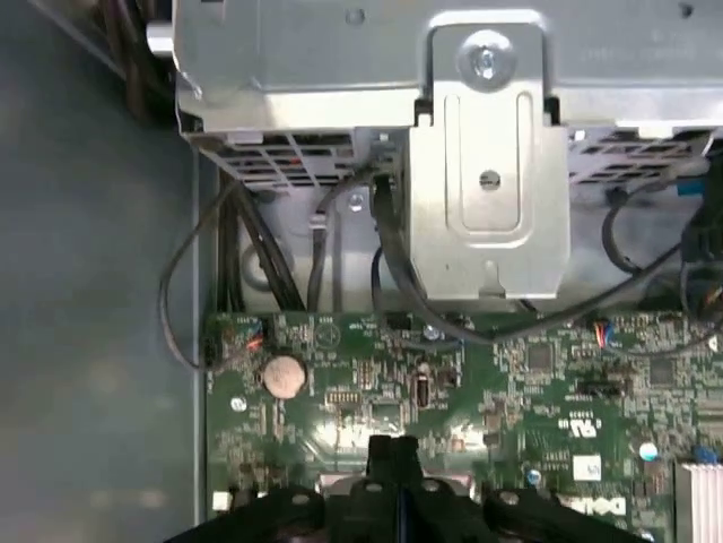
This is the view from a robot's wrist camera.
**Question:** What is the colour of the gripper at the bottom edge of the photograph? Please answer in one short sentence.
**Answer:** The gripper is black.

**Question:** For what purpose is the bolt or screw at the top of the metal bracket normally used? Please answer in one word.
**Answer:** Fastening

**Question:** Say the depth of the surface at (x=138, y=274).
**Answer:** 16.3 cm.

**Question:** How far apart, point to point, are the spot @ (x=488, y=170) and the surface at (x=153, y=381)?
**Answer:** 14.5 cm.

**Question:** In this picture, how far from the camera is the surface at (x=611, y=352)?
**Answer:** 21.3 cm.

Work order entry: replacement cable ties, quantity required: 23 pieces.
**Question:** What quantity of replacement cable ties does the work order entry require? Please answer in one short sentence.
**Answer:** The work order entry requires 23 pieces.

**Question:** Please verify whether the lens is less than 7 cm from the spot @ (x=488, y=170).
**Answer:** No.

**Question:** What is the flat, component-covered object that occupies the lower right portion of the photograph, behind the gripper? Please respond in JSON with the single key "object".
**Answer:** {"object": "circuit board"}

